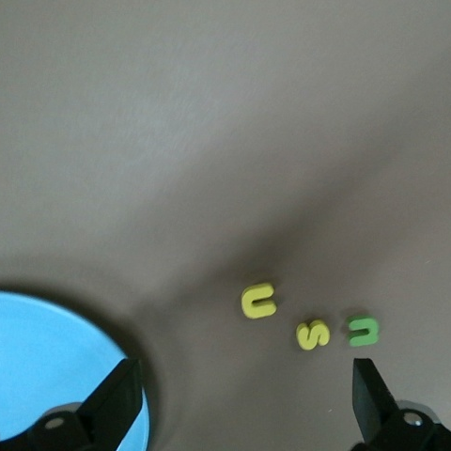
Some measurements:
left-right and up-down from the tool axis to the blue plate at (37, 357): left: 153 mm, down: 35 mm
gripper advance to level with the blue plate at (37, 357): 85 mm
